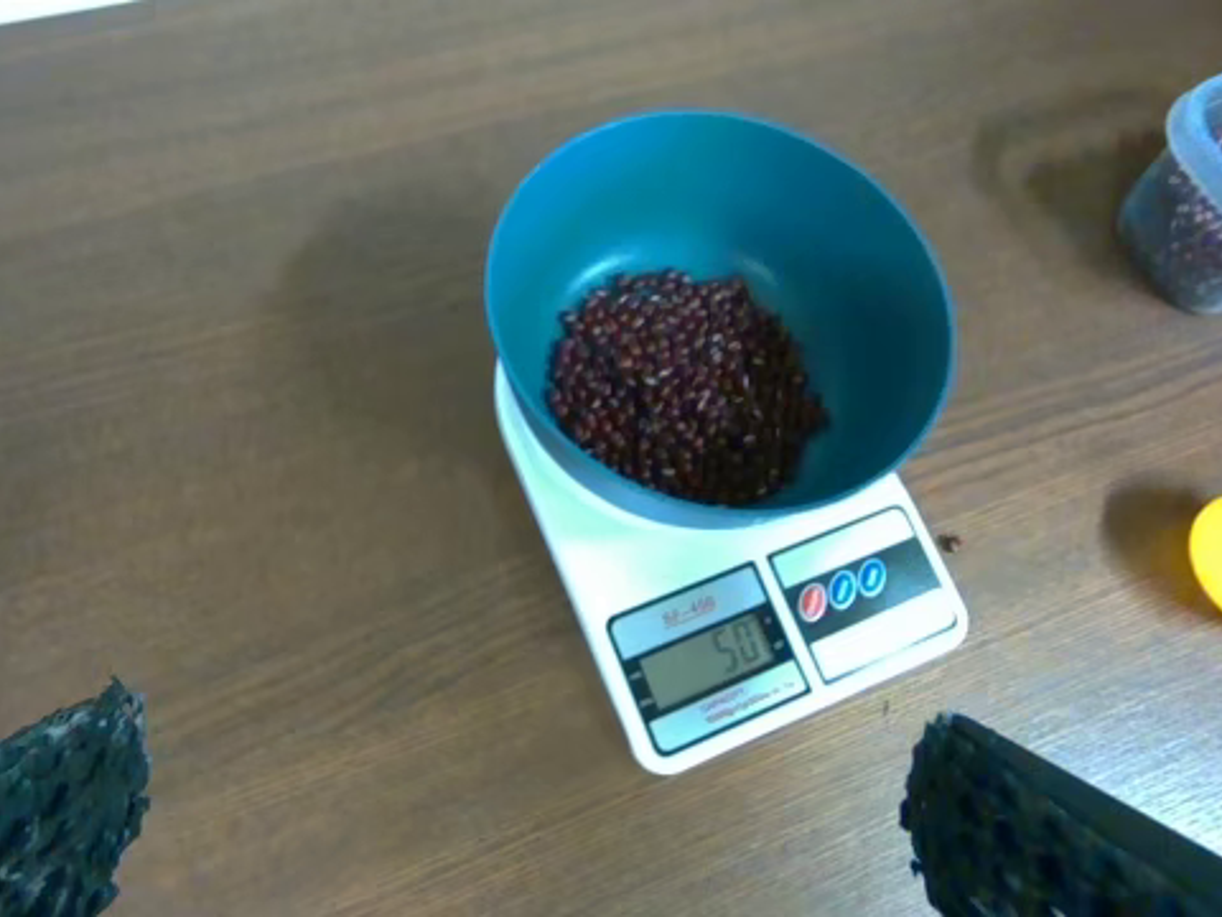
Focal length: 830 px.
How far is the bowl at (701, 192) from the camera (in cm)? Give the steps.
Actual size ≈ 16.6 cm
Edges: (653, 114), (786, 512)
Size in the image = sqrt((786 - 653)^2 + (512 - 114)^2) = 420 px
Depth = focal length * actual size / size in the image = 830 * 16.6 / 420 = 32.8 cm
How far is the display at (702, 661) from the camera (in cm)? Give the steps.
Actual size ≈ 5.0 cm
Edges: (650, 685), (762, 635)
Size in the image = sqrt((762 - 650)^2 + (685 - 635)^2) = 123 px
Depth = focal length * actual size / size in the image = 830 * 5.0 / 123 = 33.7 cm
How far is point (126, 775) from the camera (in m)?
0.091
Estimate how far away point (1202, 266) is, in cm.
41.6
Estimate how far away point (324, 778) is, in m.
0.312
